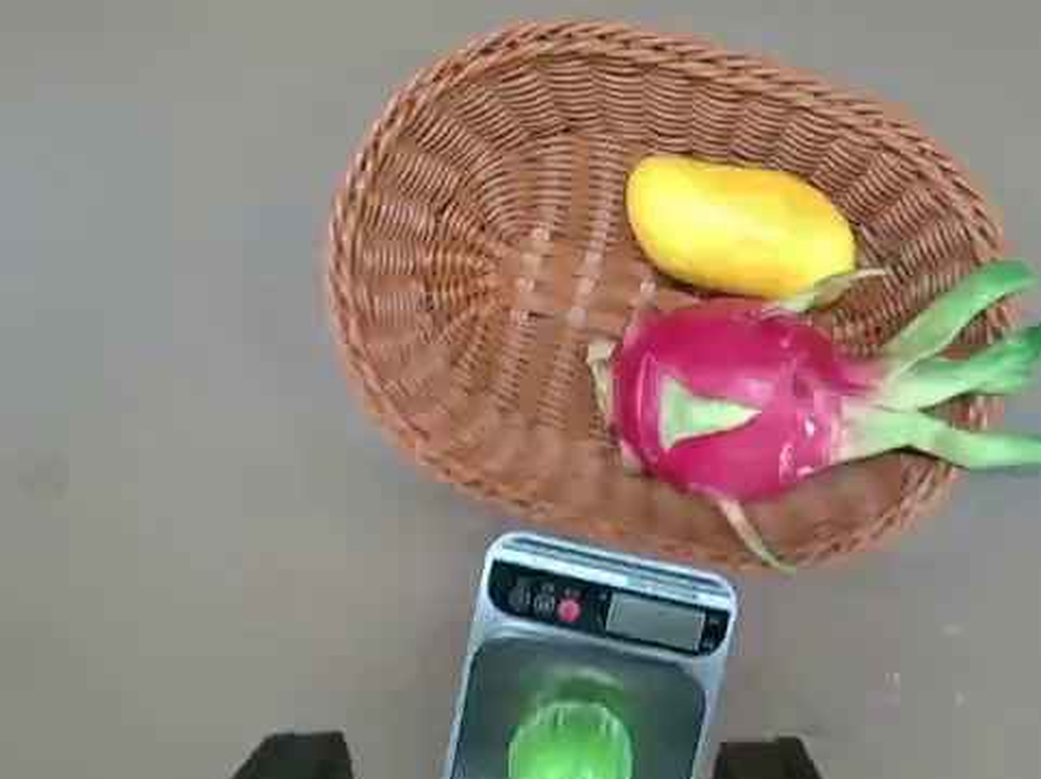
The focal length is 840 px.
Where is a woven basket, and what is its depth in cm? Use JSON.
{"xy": [485, 254], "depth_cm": 47.2}
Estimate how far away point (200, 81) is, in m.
0.472
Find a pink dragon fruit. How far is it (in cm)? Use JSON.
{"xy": [726, 397], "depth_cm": 36.1}
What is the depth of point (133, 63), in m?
0.472
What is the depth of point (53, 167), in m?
0.481
